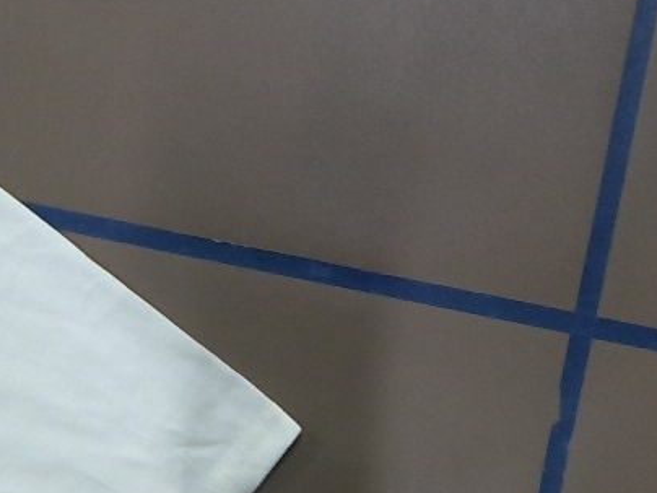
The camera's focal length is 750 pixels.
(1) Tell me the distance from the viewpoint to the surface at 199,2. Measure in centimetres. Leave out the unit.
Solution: 35.3
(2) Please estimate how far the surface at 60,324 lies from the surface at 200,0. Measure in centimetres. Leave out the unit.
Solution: 16.4
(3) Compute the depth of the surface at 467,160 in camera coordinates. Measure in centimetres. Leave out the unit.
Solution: 33.5
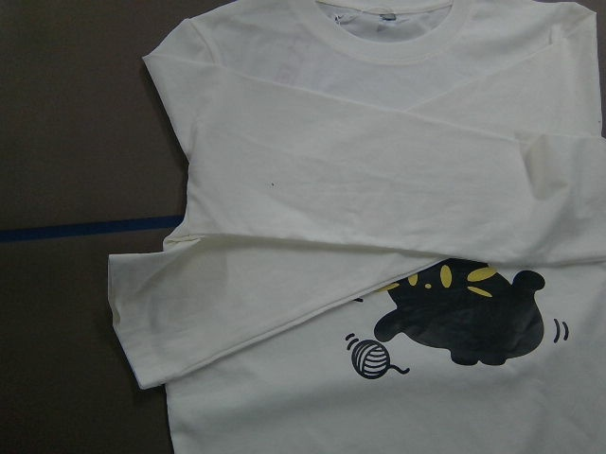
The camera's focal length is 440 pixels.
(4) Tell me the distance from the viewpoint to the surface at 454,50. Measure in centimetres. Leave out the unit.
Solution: 45.0
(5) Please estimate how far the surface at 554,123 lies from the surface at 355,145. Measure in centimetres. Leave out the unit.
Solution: 21.1
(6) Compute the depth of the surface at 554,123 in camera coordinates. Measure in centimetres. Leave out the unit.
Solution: 44.4
